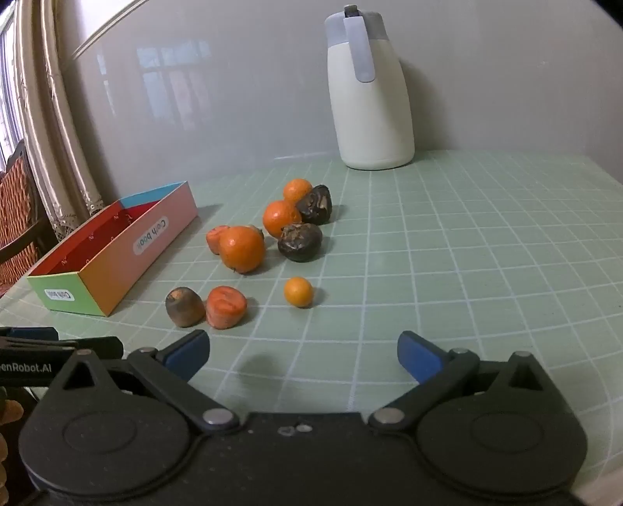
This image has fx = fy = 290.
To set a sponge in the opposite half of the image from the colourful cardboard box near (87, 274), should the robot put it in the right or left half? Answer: right
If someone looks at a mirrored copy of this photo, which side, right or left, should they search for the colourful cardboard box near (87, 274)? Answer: right
